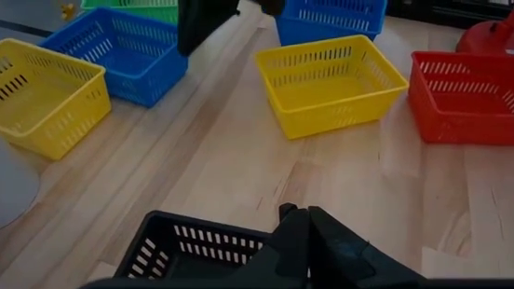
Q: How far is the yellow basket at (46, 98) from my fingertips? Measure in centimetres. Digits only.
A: 43.3
